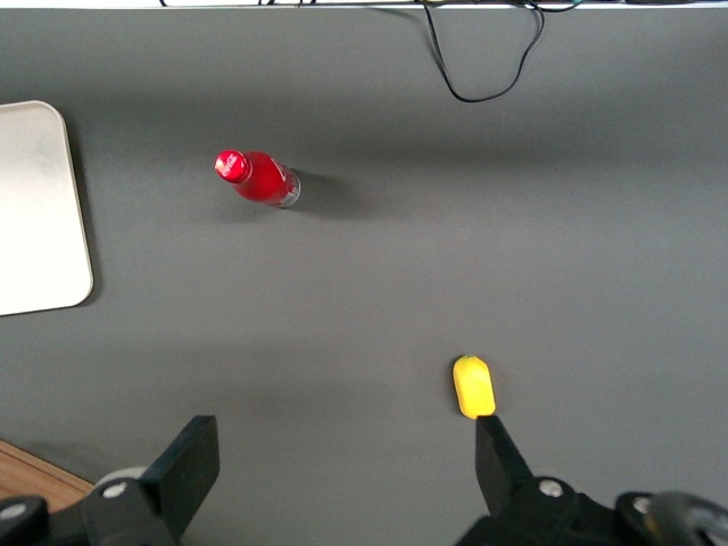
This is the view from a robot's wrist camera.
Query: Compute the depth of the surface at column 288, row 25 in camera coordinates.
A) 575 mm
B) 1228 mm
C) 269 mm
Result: A
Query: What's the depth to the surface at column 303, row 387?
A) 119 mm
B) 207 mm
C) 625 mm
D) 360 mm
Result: C
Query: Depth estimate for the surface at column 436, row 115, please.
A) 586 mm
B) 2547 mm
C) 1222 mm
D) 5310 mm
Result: A
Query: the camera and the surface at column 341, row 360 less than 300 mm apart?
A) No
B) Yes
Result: A
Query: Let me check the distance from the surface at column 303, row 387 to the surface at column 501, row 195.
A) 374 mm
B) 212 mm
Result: A
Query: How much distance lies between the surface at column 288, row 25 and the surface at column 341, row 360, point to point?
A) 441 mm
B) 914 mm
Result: A
